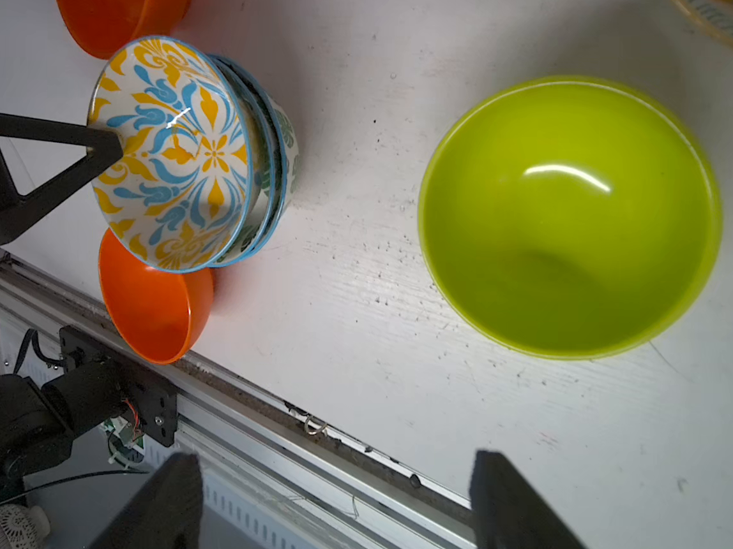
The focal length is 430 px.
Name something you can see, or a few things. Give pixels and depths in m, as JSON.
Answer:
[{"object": "lime green bowl", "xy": [569, 216], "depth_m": 0.222}]

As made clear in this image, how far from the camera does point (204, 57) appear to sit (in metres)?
0.202

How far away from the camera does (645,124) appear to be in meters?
0.169

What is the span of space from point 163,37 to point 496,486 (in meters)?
0.228

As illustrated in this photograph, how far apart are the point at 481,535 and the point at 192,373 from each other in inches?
14.96

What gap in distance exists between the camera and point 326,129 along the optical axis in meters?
0.277

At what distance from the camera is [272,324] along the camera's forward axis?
0.348m

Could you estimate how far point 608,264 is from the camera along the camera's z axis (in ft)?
0.702

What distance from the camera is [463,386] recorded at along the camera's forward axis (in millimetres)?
287

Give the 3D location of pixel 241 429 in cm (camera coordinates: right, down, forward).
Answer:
(-11.6, 13.1, 40.2)

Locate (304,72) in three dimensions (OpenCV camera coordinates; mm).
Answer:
(-41, -125, 272)

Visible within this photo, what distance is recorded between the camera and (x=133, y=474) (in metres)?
0.505

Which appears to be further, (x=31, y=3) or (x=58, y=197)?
(x=31, y=3)

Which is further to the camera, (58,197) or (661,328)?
(58,197)

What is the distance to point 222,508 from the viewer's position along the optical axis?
17.51 inches

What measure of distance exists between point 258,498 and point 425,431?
19.9cm

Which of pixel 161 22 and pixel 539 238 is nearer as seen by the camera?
pixel 539 238

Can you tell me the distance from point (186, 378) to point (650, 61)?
1.382 feet
